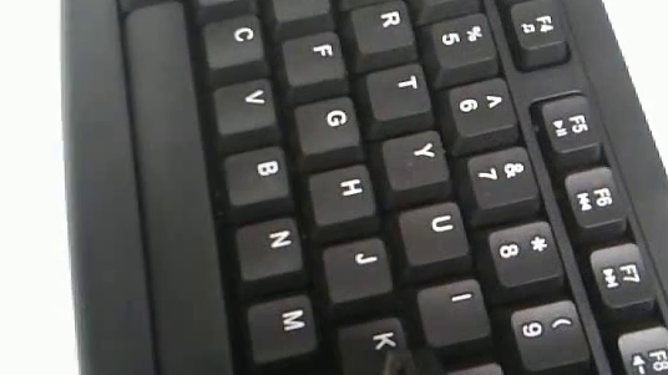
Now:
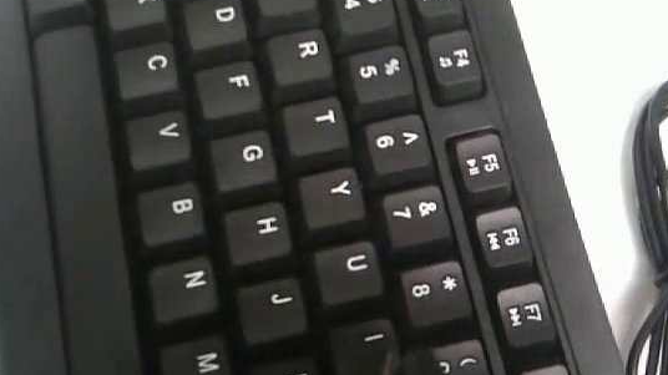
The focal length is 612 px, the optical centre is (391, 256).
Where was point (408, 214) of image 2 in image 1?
[493, 176]
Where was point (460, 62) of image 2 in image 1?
[543, 28]
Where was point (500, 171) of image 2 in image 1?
[588, 132]
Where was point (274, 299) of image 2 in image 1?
[359, 259]
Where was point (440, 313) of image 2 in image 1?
[530, 274]
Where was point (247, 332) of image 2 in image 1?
[332, 291]
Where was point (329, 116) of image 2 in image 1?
[412, 82]
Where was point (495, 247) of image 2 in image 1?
[586, 207]
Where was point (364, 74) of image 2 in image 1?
[446, 41]
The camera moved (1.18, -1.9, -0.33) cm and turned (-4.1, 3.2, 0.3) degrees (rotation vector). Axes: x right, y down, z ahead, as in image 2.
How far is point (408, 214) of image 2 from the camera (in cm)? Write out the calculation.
Match in image 1: (493, 176)
Lens distortion: small
Corrected for the turn = (493, 176) rotated by (4.1, -3.2, -0.3) degrees = (459, 131)
Shift in y = 131 - 214 = -83 px
Pixels from centre = 131 - 256 = -125 px
Depth = (focal length · move down - pixels from centre · move ahead) / shift = (612 · (-1.9) - (-125) · (-0.33)) / (-83) = (-1162.8 - 41.25) / (-83) = -1204.05 / (-83) = 14.5 cm
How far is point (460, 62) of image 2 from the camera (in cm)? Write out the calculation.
Match in image 1: (543, 28)
Lens distortion: small
Corrected for the turn = (543, 28) rotated by (4.1, -3.2, -0.3) degrees = (510, -21)
Shift in y = -21 - 62 = -83 px
Pixels from centre = -21 - 256 = -277 px
Depth = (focal length · move down - pixels from centre · move ahead) / shift = (612 · (-1.9) - (-277) · (-0.33)) / (-83) = (-1162.8 - 91.41) / (-83) = -1254.21 / (-83) = 15.1 cm
